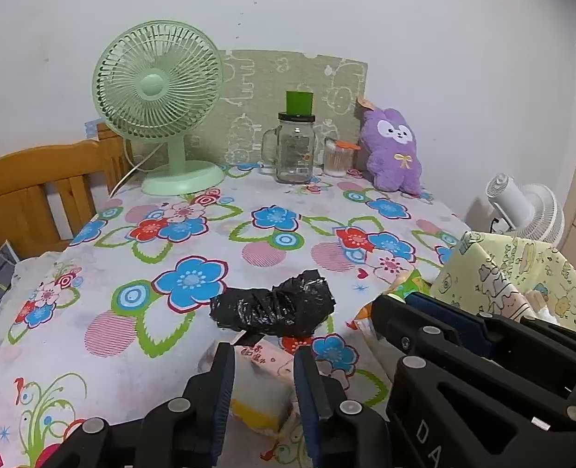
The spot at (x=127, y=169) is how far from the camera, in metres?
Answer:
0.605 metres or so.
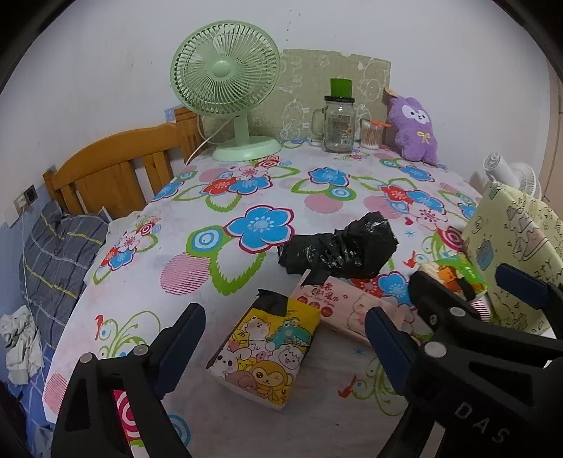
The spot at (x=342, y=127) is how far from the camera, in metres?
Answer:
0.433 metres or so.
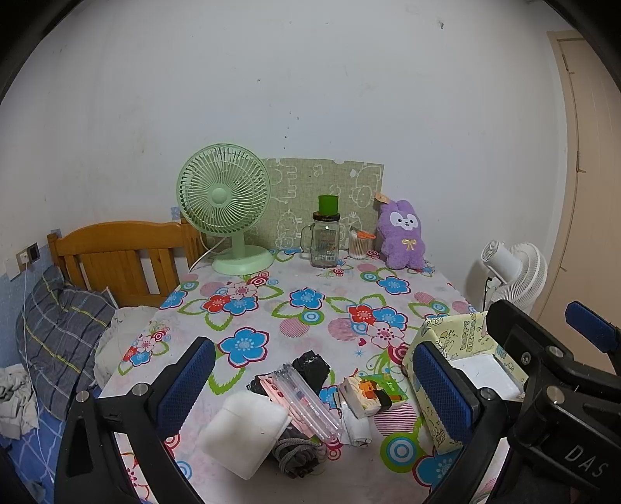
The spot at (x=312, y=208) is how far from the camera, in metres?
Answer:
0.721 metres or so.
